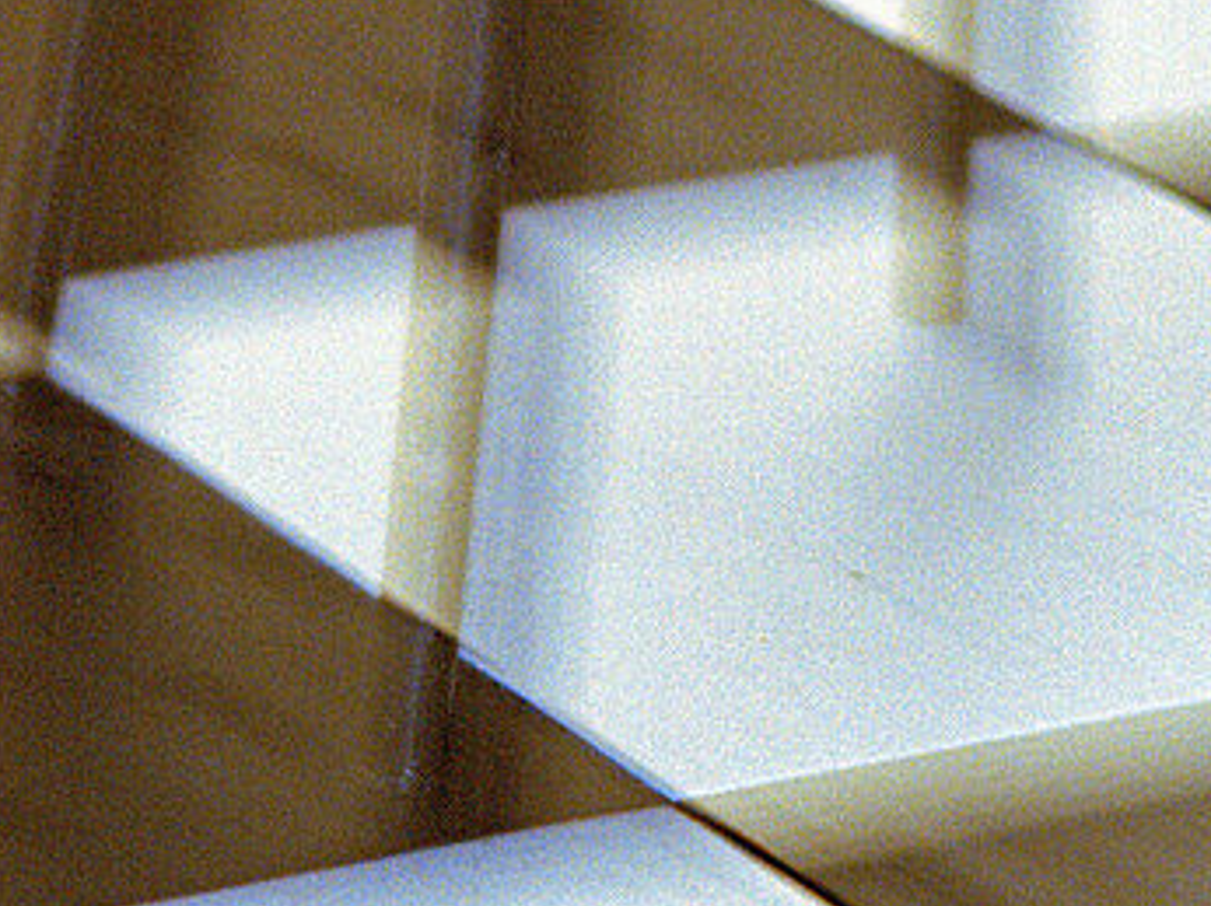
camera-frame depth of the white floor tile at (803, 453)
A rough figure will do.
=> 1.8 metres.
